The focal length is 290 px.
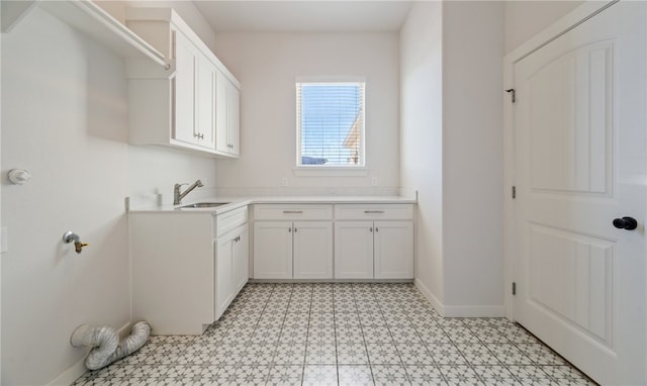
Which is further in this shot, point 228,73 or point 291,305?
point 228,73

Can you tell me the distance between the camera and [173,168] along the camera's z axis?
103 inches

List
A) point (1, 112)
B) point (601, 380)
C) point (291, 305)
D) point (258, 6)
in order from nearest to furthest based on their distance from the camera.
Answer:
point (1, 112)
point (601, 380)
point (291, 305)
point (258, 6)

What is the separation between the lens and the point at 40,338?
1.43 metres

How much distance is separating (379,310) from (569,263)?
4.51ft

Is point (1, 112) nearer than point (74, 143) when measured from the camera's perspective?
Yes

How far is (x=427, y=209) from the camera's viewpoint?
8.97ft

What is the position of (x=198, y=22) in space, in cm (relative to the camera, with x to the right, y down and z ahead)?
(-135, -184, 312)

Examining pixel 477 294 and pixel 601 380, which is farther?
pixel 477 294

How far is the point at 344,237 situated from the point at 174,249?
5.41 feet

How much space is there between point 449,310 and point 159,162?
2667mm

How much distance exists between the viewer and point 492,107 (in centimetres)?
232

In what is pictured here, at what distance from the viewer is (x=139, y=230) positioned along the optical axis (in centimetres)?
206

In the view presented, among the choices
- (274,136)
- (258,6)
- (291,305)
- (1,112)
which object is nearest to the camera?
(1,112)

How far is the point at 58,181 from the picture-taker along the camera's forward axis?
1514mm

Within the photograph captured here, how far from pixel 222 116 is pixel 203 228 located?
1407 millimetres

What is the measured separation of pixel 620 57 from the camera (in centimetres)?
147

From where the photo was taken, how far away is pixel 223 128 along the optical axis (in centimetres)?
305

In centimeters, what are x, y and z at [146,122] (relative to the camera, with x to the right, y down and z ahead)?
(-125, -49, 203)

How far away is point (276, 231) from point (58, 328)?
1845 millimetres

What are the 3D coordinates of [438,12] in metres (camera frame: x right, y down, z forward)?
(0.95, -1.49, 2.38)

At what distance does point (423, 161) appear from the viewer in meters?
2.80

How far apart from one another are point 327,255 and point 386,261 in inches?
25.2
